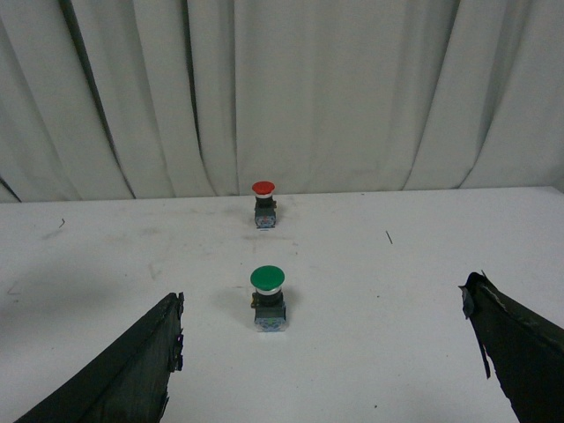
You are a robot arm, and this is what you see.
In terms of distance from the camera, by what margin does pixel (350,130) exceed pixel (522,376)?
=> 54.8 cm.
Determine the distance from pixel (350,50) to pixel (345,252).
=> 31.7 cm.
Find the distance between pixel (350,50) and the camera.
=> 54.9 cm.
